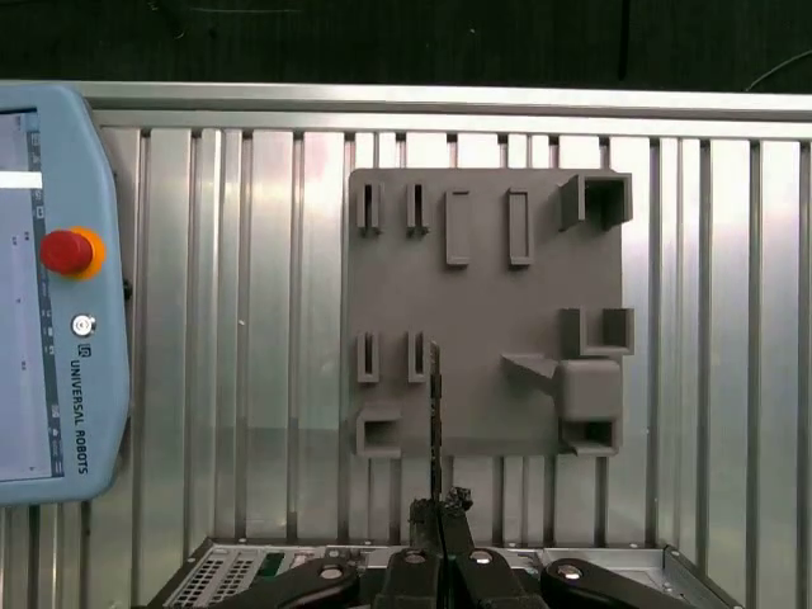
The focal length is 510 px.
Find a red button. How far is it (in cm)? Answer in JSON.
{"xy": [66, 253], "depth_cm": 32.6}
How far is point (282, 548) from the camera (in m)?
0.366
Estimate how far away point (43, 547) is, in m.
0.382
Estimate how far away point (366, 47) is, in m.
1.181
